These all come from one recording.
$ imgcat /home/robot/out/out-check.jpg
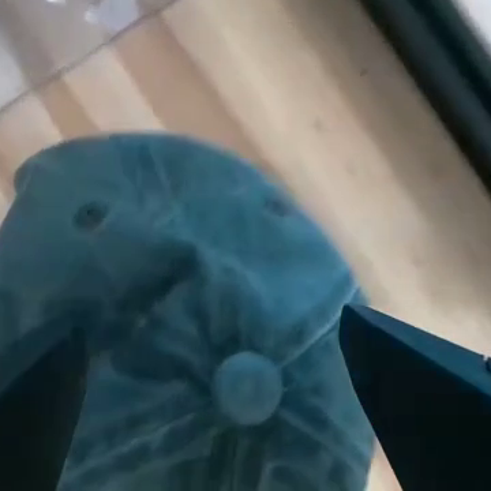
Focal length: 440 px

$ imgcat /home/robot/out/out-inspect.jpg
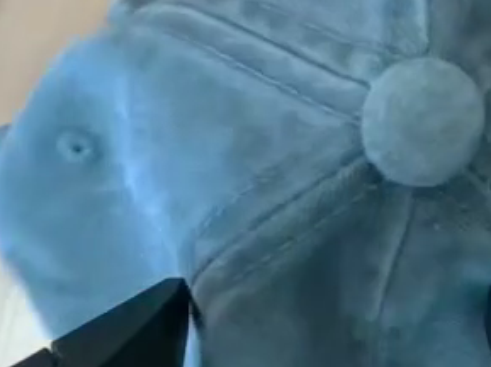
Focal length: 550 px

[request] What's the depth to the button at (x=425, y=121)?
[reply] Close to 9 cm.
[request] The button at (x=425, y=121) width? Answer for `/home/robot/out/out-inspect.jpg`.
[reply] I'd say 2 cm.
